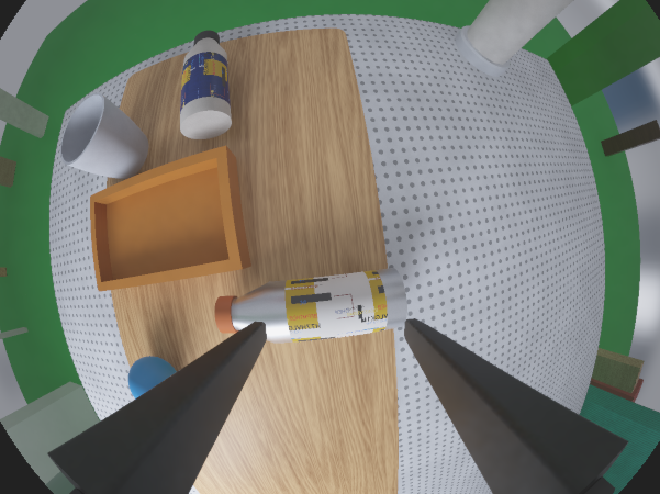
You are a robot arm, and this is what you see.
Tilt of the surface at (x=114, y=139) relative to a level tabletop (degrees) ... 88
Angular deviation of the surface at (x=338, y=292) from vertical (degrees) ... 52
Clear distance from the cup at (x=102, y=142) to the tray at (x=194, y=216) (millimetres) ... 10
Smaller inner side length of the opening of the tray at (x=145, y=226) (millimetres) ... 82
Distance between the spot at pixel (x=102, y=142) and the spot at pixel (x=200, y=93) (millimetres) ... 96
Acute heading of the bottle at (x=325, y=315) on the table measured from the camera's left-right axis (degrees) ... 6
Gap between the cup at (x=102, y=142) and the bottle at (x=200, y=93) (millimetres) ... 55
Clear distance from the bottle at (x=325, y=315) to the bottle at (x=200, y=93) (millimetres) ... 143
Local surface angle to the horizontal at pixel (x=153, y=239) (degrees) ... 0
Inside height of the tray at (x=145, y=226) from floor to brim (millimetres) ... 19
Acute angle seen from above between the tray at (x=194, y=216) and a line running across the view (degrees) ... 11
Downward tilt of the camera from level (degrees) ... 86
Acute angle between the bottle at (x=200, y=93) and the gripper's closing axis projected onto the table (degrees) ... 77
